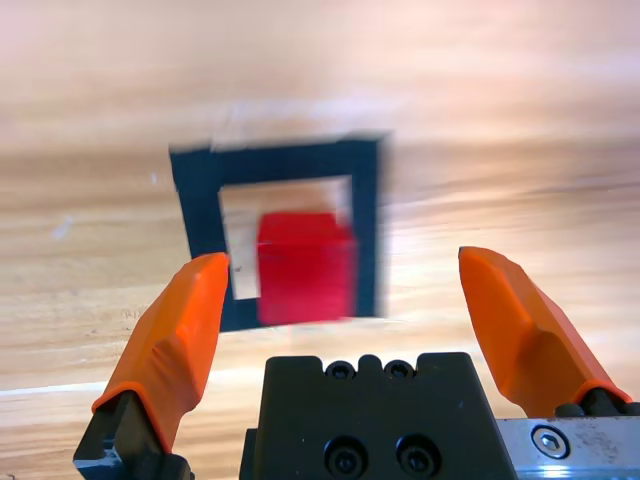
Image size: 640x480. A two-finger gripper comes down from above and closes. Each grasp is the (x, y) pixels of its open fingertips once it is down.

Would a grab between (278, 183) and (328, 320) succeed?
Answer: Yes

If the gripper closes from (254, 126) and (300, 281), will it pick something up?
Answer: No

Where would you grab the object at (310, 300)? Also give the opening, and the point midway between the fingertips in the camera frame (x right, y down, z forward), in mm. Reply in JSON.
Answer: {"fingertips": [[237, 262], [358, 257]], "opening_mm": 62, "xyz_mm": [-10, 9, 202]}

